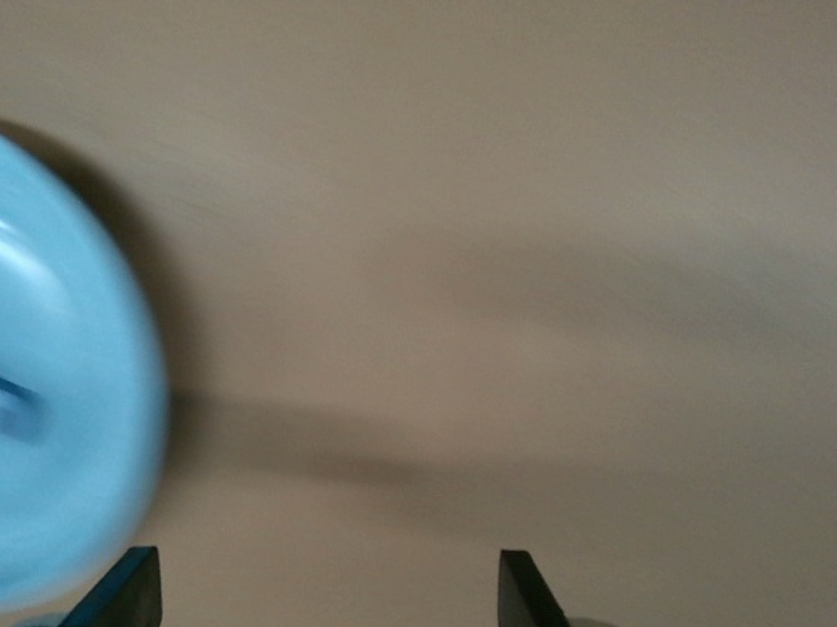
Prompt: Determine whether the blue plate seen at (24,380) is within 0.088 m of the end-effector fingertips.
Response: no

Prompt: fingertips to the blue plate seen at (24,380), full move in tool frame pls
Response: 0.127 m left, 0.050 m up, 0.070 m forward

